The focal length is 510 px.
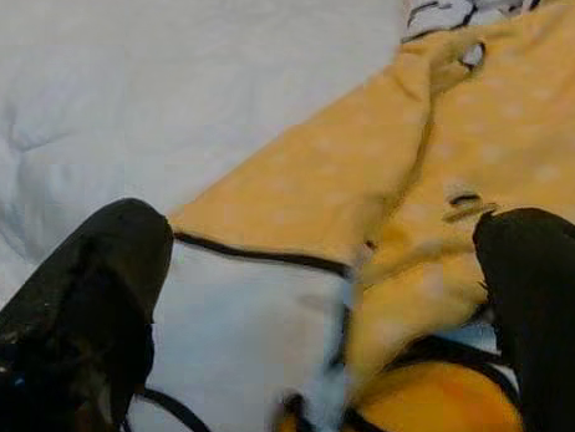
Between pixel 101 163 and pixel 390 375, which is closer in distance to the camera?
pixel 390 375

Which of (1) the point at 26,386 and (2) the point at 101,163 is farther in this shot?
(2) the point at 101,163

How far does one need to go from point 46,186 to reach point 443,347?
253 mm

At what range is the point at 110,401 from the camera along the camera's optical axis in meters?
0.07

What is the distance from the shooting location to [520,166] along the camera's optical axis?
215 millimetres

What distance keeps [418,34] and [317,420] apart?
0.31 metres

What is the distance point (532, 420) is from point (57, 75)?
394mm

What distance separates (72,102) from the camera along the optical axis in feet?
1.17

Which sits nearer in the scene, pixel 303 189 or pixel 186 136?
pixel 303 189

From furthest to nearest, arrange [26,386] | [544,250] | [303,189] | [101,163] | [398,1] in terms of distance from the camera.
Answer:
[398,1] → [101,163] → [303,189] → [544,250] → [26,386]

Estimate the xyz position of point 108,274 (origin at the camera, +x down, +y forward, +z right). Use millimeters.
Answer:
(8, 74, -26)

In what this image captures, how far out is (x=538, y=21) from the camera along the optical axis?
1.040 ft

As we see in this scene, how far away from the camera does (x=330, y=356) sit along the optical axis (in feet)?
0.53

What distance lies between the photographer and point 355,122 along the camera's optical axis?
261mm

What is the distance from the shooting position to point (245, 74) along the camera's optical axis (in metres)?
0.37

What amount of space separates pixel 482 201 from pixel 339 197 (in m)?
0.06

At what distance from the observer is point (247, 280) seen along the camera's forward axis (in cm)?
18.6

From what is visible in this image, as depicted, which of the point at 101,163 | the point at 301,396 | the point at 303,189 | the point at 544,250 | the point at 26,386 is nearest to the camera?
the point at 26,386

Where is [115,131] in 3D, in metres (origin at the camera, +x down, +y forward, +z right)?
(-0.056, 0.328, -0.113)

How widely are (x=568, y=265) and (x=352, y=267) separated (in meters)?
0.11

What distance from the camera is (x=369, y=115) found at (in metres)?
0.26

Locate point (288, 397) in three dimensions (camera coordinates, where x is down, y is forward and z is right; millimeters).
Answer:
(55, 160, 0)

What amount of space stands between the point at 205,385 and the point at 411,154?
133mm
